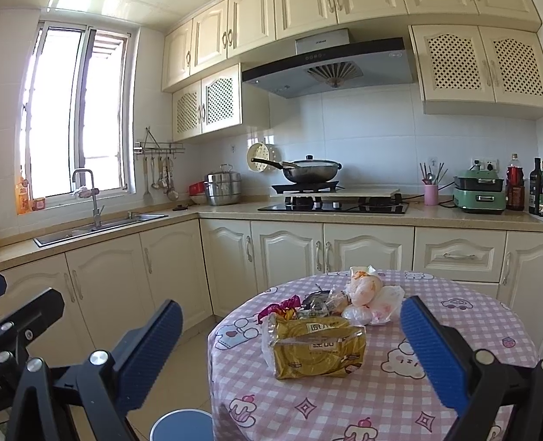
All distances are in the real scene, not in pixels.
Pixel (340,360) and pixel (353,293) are 0.15 meters apart.
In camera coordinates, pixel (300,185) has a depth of 1.44 meters.
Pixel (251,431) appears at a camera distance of 0.23 meters.
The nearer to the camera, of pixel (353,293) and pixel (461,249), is pixel (353,293).
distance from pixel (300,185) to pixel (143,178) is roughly 1.21 meters
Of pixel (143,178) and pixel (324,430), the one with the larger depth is pixel (143,178).
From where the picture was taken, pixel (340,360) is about 0.31 meters away.
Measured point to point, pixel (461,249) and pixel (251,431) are 1.00 meters apart.
